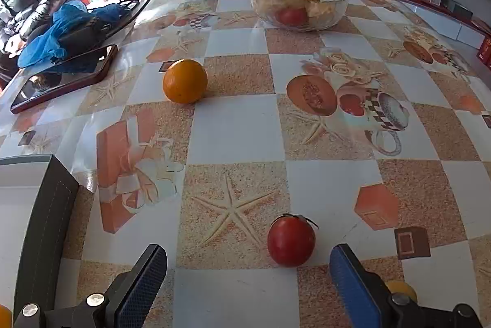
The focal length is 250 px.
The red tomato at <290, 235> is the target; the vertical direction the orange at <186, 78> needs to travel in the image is down.
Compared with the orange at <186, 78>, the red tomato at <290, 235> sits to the right in the photo.
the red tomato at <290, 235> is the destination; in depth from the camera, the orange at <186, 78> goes closer
